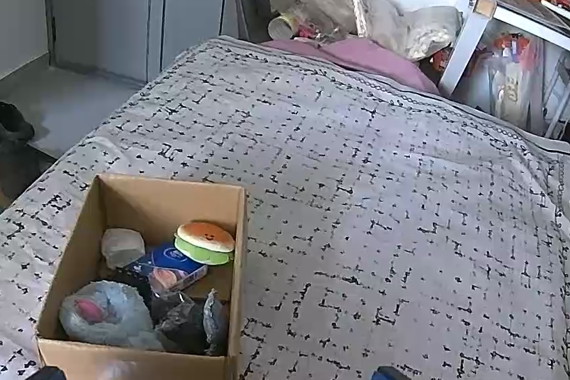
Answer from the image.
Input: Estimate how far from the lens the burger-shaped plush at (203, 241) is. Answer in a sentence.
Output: The burger-shaped plush at (203, 241) is at a depth of 18.5 inches.
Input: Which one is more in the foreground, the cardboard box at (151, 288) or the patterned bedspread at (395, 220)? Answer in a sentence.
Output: In the comparison between the cardboard box at (151, 288) and the patterned bedspread at (395, 220), the closer to the camera is the cardboard box.
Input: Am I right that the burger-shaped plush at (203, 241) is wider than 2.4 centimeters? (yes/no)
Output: Yes.
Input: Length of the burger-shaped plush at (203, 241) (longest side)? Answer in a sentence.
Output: The true length of the burger-shaped plush at (203, 241), not its pixel size, is 2.3 inches.
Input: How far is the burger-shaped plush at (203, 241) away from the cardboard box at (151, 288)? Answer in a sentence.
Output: The straight-line distance between the burger-shaped plush at (203, 241) and the cardboard box at (151, 288) is 2.6 inches.
